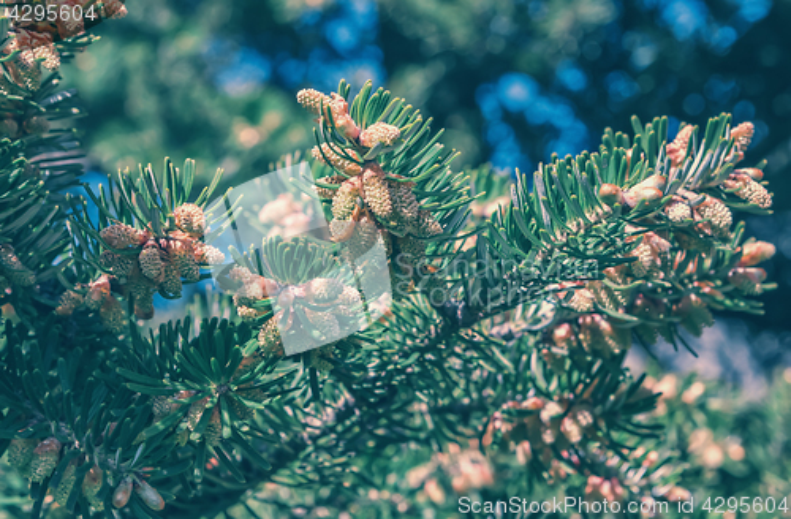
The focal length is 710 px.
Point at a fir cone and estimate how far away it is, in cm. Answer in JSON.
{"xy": [377, 192], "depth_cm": 15.9}
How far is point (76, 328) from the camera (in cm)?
20.7
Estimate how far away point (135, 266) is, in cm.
18.0
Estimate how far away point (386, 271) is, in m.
0.174
